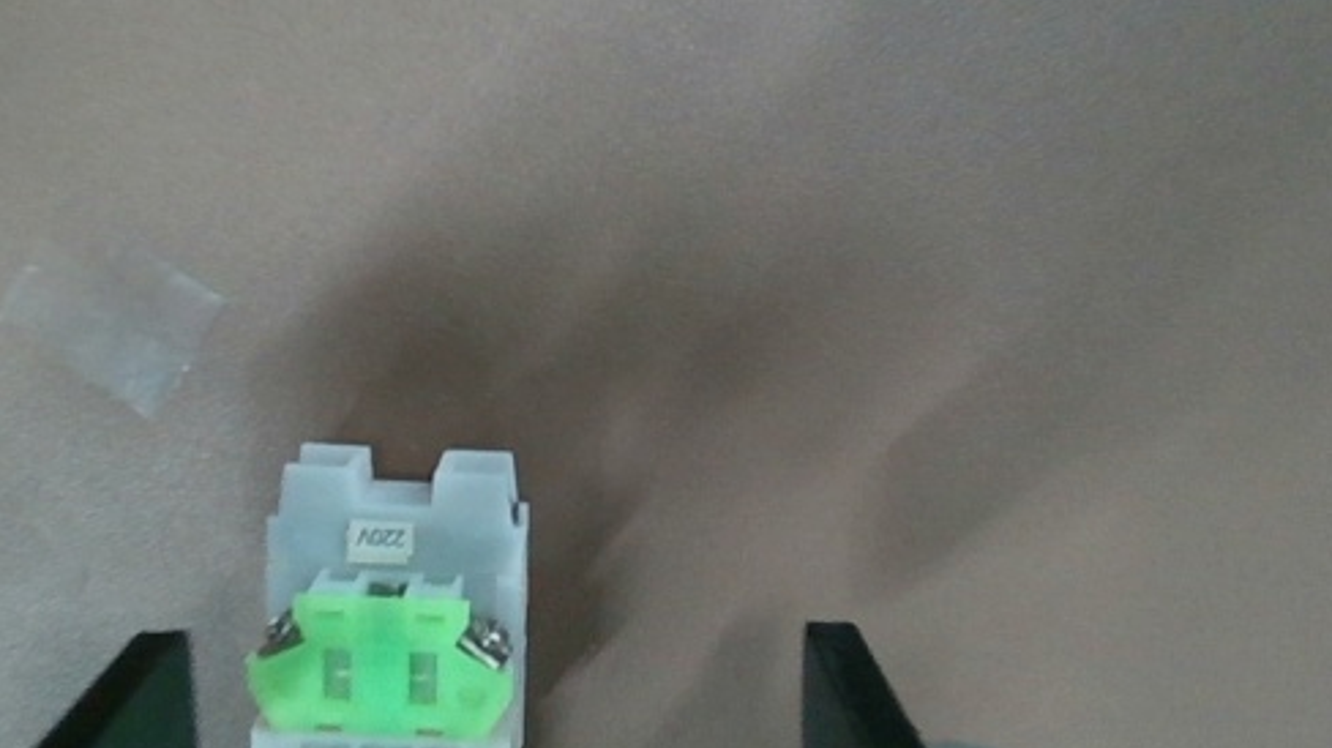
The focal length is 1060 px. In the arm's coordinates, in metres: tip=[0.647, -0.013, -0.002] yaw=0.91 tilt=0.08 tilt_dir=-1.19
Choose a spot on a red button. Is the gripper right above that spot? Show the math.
Red button: at (394, 659)
Going straight down, the gripper lands at: (504, 652)
Gap right in the image: about -0.013 m
Gap up in the image: about 0.009 m
Image right, in the arm's axes = (cos(yaw), sin(yaw)) = (cos(0.91), sin(0.91)) = (0.614, 0.790)
Image up, in the arm's axes = (-sin(yaw), cos(yaw)) = (-0.790, 0.614)
Move = gap right * image right + gap up * image up = -0.013 * (0.614, 0.790) + 0.009 * (-0.790, 0.614) = (-0.015, -0.005) m
Target = tip + move = (0.647, -0.013) + (-0.015, -0.005) = (0.632, -0.018) m
Distance to move = sqrt((-0.015)^2 + (-0.005)^2) = 0.016 m
Lined up (within 0.02 m)? 0.016 < 0.02, so yes
